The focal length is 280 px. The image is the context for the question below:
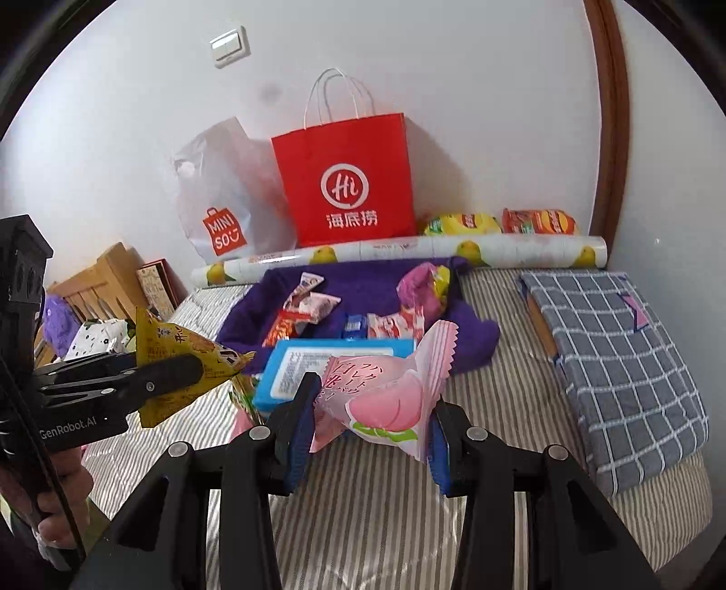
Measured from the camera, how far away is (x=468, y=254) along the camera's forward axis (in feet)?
1.44

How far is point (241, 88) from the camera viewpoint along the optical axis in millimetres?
410

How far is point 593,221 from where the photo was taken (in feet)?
1.64

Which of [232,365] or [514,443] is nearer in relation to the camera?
[232,365]

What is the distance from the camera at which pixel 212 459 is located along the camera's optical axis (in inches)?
2.52

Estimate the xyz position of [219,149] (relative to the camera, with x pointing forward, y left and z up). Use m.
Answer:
(0.387, 0.267, 0.285)

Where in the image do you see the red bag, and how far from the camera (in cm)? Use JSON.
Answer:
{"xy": [345, 182], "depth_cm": 44.7}

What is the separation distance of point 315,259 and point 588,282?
0.47 meters

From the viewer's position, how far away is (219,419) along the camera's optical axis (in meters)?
0.30

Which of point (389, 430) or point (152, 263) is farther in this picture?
point (152, 263)

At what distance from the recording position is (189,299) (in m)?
0.55

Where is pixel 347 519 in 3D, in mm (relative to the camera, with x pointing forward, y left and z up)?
(196, 19, -186)

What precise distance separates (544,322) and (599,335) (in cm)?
8.3

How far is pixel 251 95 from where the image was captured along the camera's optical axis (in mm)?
422

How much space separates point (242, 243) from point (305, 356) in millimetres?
348

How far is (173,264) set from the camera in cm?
75.7

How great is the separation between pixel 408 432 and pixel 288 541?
20.5 centimetres

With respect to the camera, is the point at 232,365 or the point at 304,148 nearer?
the point at 232,365
